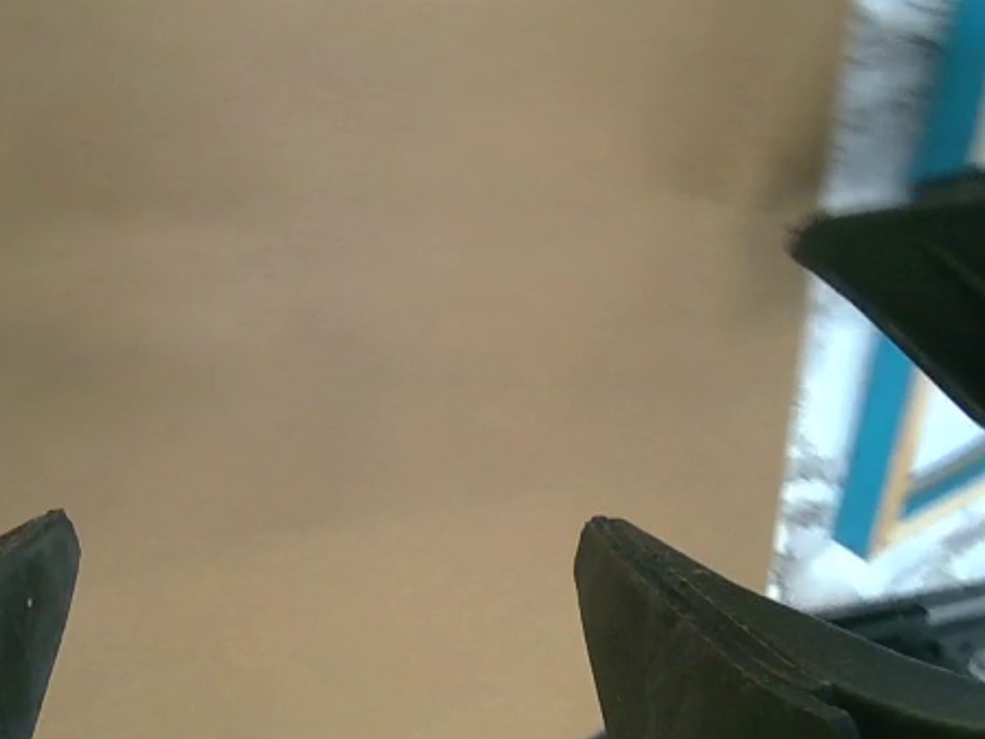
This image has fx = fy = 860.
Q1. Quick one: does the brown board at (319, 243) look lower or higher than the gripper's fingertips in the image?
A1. Higher

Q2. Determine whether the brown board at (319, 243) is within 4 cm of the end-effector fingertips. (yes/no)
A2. No

